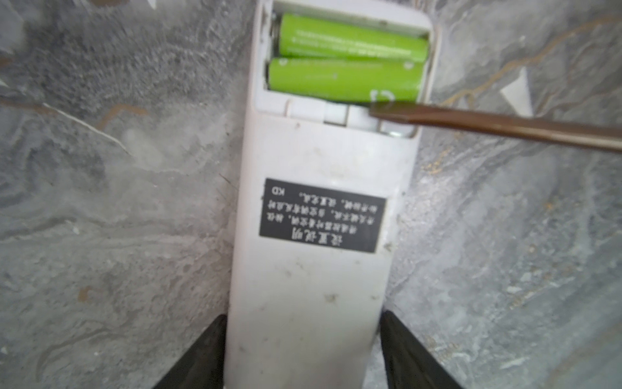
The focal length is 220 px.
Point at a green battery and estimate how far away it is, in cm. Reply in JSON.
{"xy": [309, 37], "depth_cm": 6.1}
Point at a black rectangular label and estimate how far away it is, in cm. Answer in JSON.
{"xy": [312, 215], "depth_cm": 6.7}
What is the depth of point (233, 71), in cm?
7.5
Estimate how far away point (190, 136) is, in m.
0.080
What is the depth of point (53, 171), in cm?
8.2
